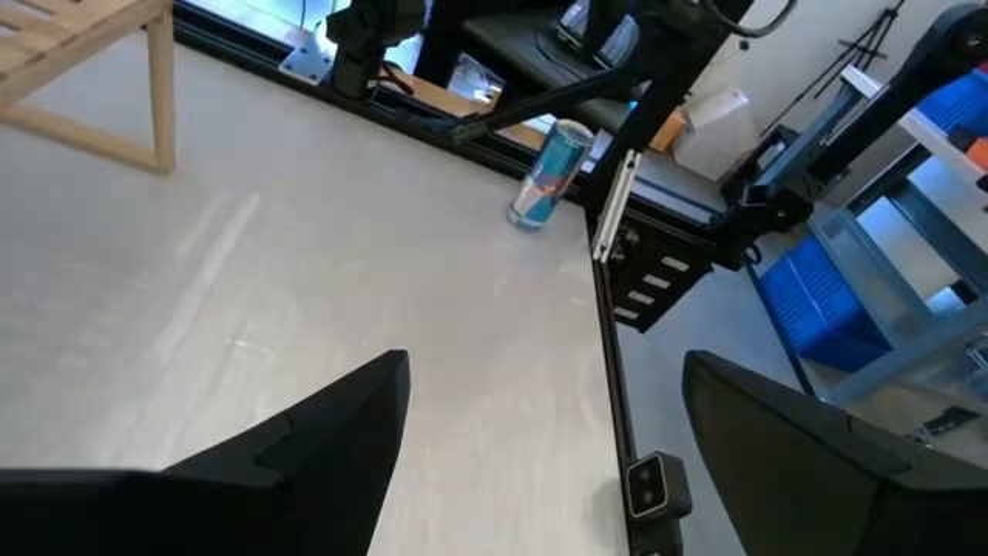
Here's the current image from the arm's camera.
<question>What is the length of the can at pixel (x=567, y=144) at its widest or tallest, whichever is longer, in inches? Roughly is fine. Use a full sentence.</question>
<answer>The overall length of the can at pixel (x=567, y=144) works out to 6 inches.</answer>
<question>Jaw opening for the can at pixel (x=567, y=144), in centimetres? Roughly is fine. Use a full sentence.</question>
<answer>The can at pixel (x=567, y=144) has a width of 5 centimetres.</answer>
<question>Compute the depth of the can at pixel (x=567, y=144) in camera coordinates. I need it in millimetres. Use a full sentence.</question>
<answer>From the viewpoint of this photo, the can at pixel (x=567, y=144) is 553 millimetres away.</answer>
